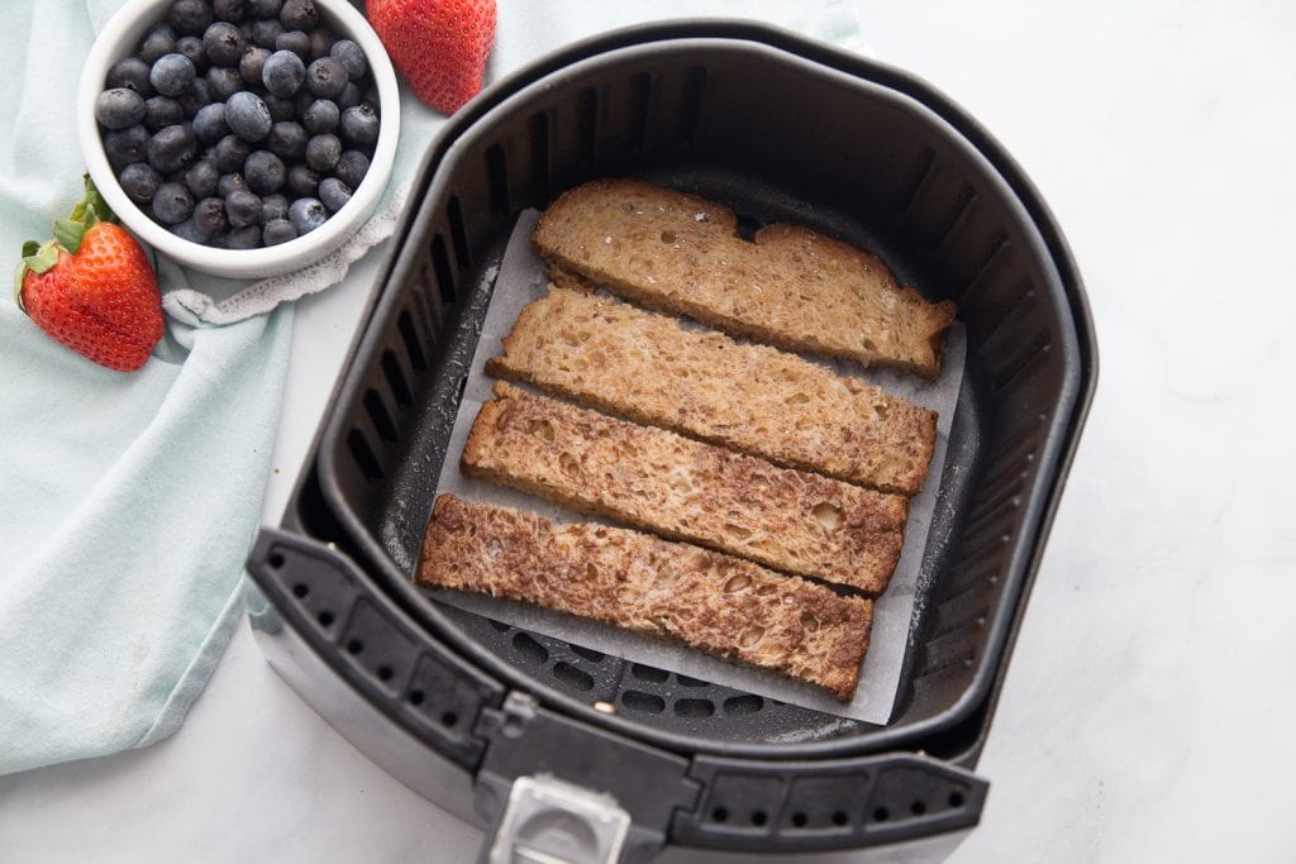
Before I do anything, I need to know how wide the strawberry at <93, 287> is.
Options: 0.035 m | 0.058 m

0.035 m

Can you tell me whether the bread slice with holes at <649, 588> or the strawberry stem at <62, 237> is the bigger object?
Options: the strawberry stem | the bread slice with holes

the bread slice with holes

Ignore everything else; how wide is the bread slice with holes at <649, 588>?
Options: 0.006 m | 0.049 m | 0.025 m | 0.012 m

0.025 m

